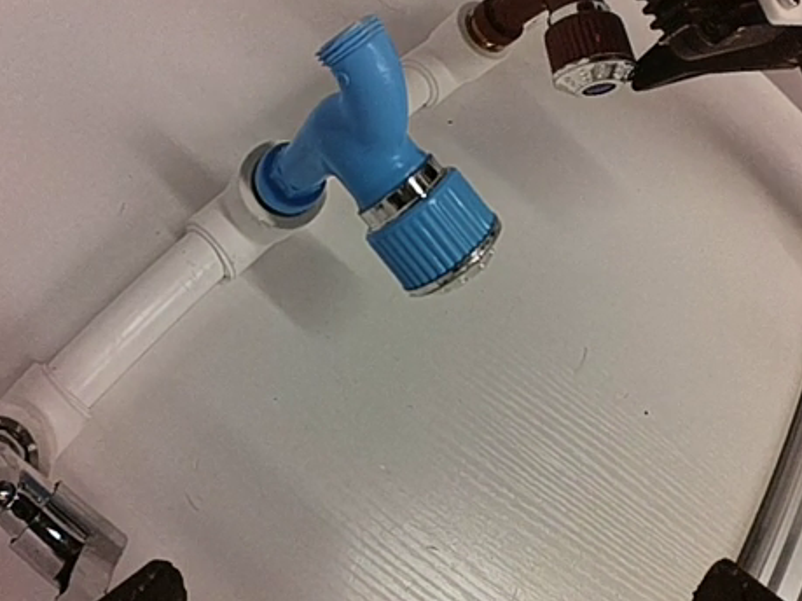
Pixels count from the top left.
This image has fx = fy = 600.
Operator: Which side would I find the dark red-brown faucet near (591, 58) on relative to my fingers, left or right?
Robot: right
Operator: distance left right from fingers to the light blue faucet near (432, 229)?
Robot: left by 0.5 centimetres
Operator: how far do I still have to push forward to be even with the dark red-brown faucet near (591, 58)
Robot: 19.3 centimetres
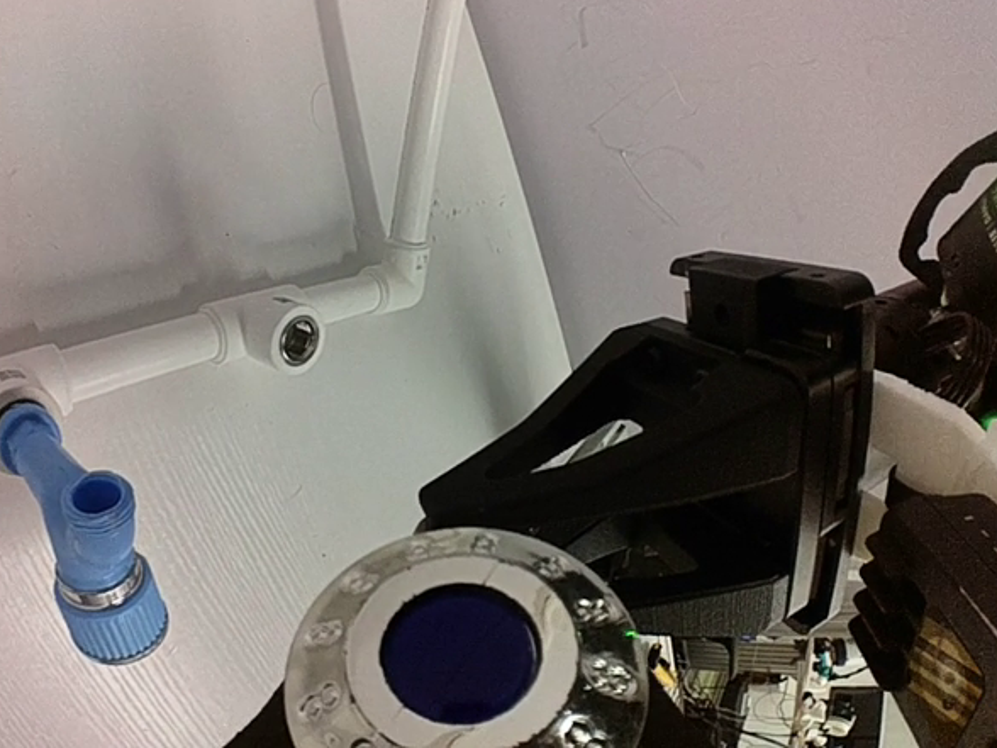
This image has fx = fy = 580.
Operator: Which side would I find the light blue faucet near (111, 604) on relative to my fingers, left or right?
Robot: left
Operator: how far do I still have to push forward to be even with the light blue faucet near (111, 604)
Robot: 2.9 centimetres
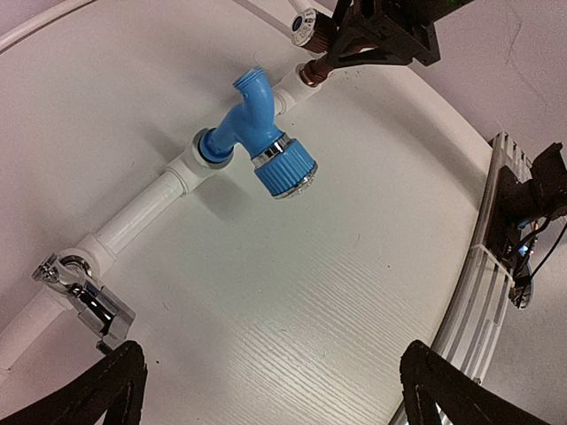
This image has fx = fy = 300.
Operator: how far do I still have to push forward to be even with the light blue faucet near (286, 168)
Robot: 12.2 centimetres
